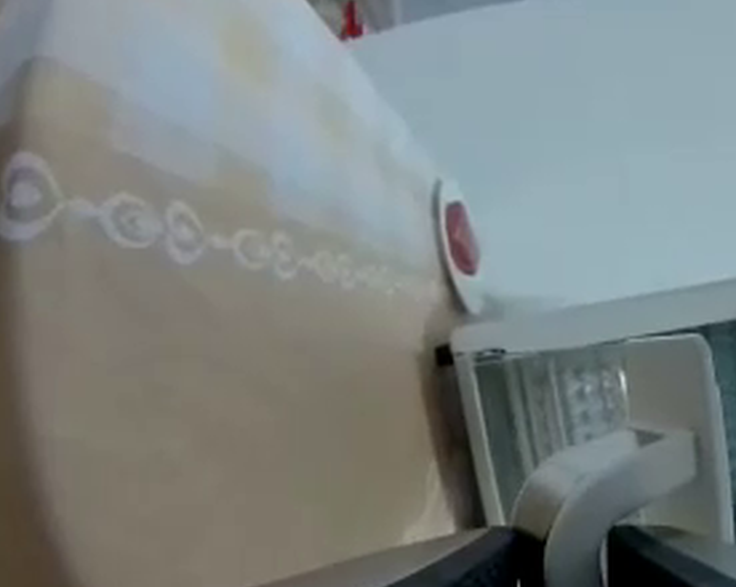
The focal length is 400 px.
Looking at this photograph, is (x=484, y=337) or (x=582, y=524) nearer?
(x=582, y=524)

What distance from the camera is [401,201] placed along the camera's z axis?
0.310 metres

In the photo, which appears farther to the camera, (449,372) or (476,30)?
(476,30)

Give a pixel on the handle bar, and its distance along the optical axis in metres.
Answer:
(588, 505), 0.079 metres

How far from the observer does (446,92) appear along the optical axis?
26.97 inches

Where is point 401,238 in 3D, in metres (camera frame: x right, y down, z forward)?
(0.023, -0.039, 0.298)

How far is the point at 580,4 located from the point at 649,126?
0.287m

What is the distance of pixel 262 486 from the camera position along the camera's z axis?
0.136 meters

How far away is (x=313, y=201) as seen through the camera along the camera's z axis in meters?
0.200

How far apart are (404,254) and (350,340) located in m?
0.106

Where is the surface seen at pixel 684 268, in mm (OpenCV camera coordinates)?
(469, -50, 484)

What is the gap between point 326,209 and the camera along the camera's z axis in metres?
0.211

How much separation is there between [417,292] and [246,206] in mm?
173

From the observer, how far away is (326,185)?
0.213m

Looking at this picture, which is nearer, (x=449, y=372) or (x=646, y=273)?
(x=449, y=372)

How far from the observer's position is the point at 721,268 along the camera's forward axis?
45.6cm

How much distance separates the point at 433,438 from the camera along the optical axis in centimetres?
27.5

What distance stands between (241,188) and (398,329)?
140 mm
